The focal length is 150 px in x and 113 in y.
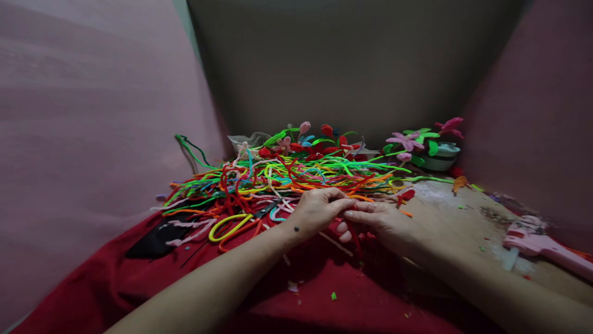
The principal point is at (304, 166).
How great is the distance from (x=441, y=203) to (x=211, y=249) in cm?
47.9

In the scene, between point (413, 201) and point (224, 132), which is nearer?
point (413, 201)

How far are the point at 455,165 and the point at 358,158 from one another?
26.7 centimetres

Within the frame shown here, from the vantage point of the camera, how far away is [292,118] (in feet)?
2.049

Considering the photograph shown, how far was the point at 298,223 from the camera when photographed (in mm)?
190

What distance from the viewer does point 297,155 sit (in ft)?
1.573

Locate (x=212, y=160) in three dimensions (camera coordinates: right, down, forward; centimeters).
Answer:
(-30.0, -2.7, 47.8)

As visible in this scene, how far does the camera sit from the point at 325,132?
0.432m

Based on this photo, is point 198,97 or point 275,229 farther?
point 198,97

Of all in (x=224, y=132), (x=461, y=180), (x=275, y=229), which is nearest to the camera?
(x=275, y=229)

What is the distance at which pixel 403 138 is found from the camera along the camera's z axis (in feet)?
1.346

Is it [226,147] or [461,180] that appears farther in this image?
[226,147]

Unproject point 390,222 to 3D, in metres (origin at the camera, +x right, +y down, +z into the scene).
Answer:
(0.110, 0.095, 0.189)

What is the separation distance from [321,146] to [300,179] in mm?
160

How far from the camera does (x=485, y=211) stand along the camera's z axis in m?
0.302

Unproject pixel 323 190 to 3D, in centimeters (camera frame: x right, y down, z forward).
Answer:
(2.9, 4.8, 22.0)

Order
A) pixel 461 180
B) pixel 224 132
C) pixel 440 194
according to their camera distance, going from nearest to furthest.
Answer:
pixel 440 194
pixel 461 180
pixel 224 132

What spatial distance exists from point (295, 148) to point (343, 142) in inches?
5.65

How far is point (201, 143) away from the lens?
436 millimetres

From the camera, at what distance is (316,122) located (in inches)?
23.80

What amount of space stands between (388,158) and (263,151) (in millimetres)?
390

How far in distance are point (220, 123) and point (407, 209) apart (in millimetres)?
644

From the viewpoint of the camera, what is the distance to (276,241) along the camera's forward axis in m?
0.183
